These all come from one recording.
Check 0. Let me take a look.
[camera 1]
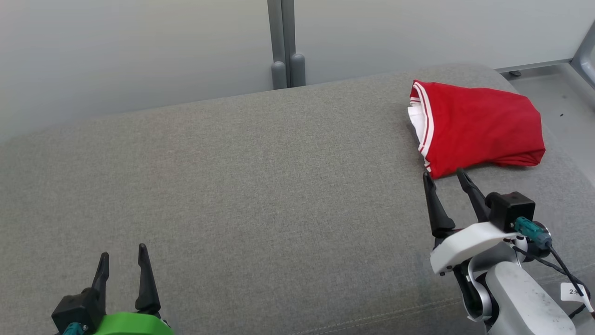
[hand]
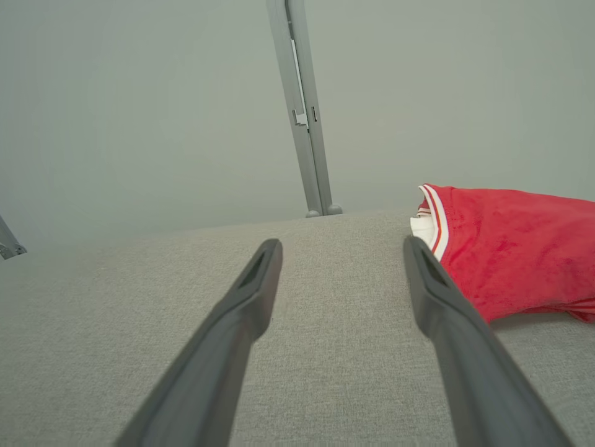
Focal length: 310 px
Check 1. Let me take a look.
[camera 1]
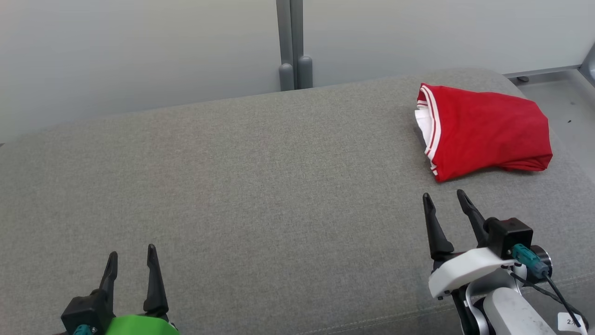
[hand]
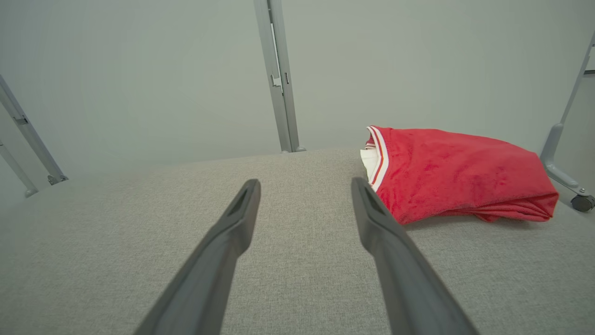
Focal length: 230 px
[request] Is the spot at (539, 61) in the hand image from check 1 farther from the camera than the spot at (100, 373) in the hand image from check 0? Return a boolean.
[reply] true
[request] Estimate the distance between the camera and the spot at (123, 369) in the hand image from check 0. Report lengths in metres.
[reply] 0.290
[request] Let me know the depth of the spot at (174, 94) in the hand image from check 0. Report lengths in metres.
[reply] 0.727
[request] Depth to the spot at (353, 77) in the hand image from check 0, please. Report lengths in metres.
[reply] 0.662
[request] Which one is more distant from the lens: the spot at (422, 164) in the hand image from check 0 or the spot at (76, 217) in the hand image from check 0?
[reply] spot at (76, 217) in the hand image from check 0
